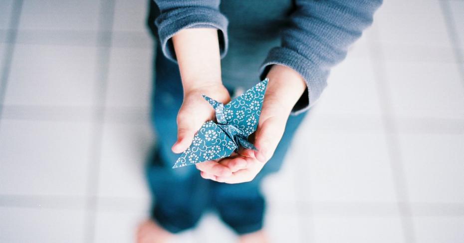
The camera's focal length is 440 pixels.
The object referred to as the blue and white floral paper located at (226, 127) is roughly 117mm long.
From the camera's viewpoint, the closer of the blue and white floral paper located at (226, 127) and the denim jeans is the blue and white floral paper.
The real-world width of the denim jeans is close to 261mm.
